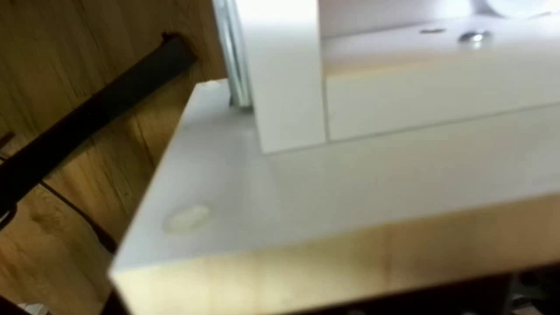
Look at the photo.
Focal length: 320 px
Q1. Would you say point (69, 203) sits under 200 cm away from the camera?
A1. Yes.

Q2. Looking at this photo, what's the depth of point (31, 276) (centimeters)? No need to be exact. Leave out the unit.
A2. 105

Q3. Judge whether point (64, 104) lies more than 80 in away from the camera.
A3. No.

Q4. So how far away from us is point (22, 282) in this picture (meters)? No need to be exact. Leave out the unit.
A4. 1.06

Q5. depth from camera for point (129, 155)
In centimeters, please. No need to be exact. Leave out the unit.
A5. 93

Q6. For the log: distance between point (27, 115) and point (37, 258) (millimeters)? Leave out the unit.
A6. 473

